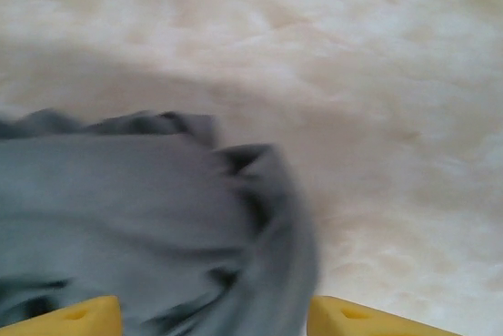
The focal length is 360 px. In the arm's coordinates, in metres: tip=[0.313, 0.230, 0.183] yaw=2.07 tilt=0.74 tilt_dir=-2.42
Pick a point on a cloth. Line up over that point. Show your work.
Cloth: at (51, 211)
Where the gripper would land: (258, 290)
Error right in the picture: about -0.085 m
Error up in the picture: about 0.038 m
Picture right, in the arm's axes = (cos(yaw), sin(yaw)) = (cos(2.07), sin(2.07)) = (-0.479, 0.878)
Picture up, in the arm's axes = (-sin(yaw), cos(yaw)) = (-0.878, -0.479)
Move = error right * picture right + error up * picture up = -0.085 * (-0.479, 0.878) + 0.038 * (-0.878, -0.479) = (0.007, -0.093) m
Target = tip + move = (0.313, 0.230) + (0.007, -0.093) = (0.320, 0.137) m
Distance to move = sqrt(0.007^2 + (-0.093)^2) = 0.093 m
Already lined up (within 0.02 m)? 0.093 >= 0.02, so no
